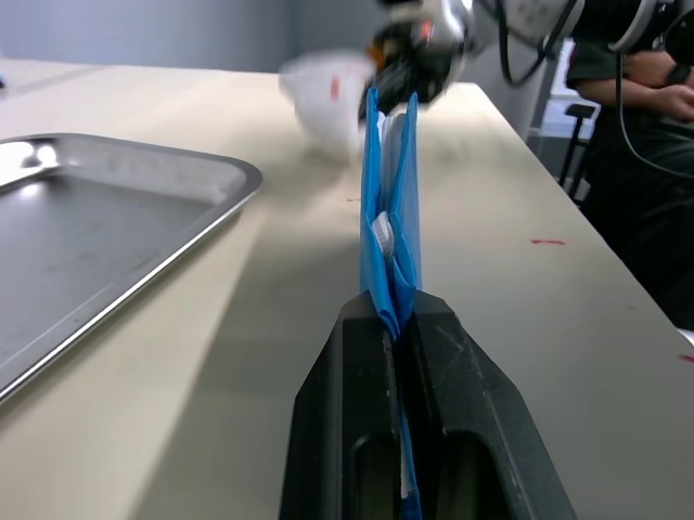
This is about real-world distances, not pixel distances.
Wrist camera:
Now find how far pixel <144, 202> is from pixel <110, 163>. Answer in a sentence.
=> Between pixel <110, 163> and pixel <144, 202>, the distance is 54 mm.
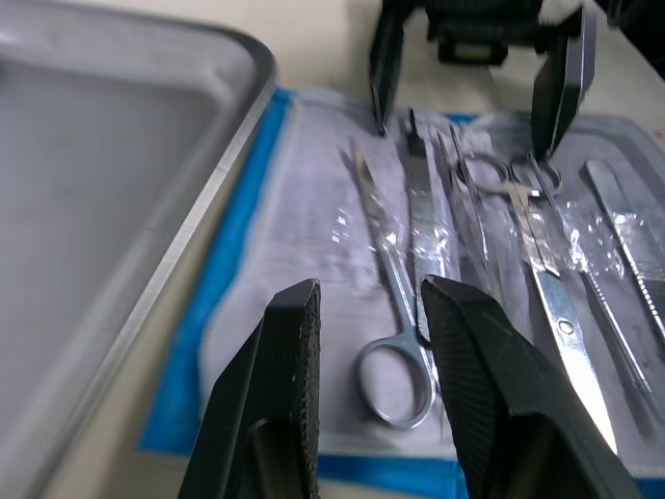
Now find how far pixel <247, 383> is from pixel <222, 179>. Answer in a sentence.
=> Between pixel <222, 179> and pixel <247, 383>, the distance is 117 mm.
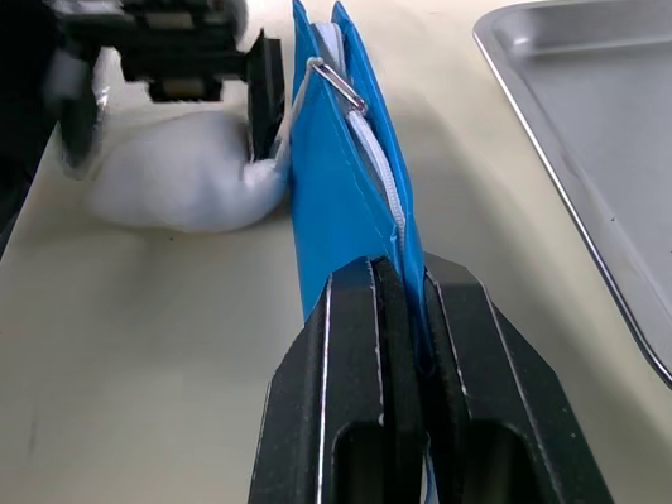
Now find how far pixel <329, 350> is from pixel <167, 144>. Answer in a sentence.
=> Between pixel <167, 144> and pixel <329, 350>, the distance is 163 mm.
